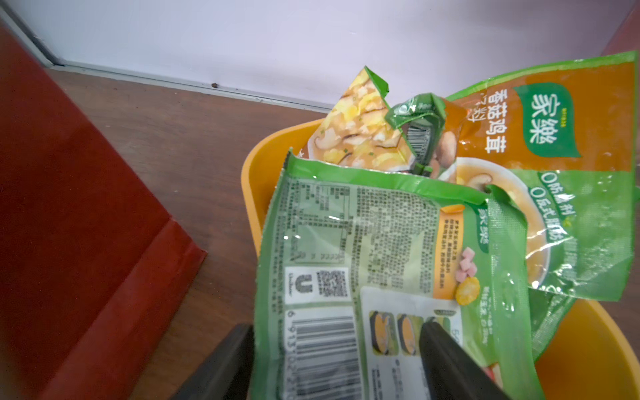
Input: how far is the packet at column 547, row 135 off the gripper centerline, left or right? Reply in plain English.
Output: 5.4 inches to the right to line up with the packet at column 547, row 135.
Input: Based on the wrist camera image, which vertical direction must the end effector shift to point directly at the packet at column 547, row 135? Tell me briefly.
Output: Up in the wrist-cam view.
Input: Is the yellow tray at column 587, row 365 inside 14 inches of the manipulator's finger tips? Return a boolean.
Output: True
Input: Robot self-check: advance 5 inches in gripper direction; still short of the packet at column 547, row 135? Return a boolean.
Output: False
